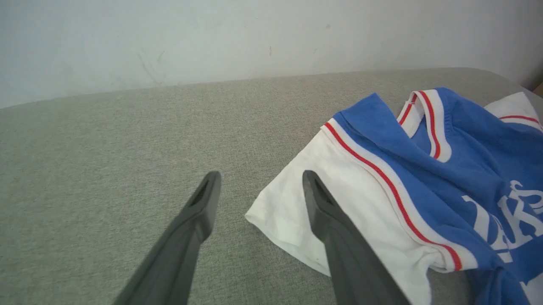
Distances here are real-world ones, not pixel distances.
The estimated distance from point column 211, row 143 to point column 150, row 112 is 110 millimeters.
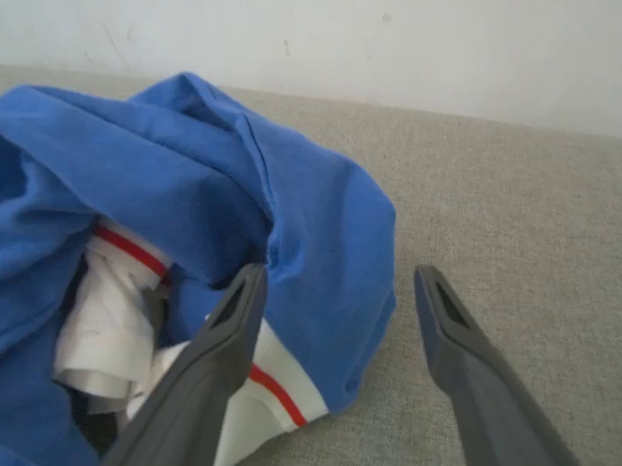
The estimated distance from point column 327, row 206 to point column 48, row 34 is 662 millimeters.
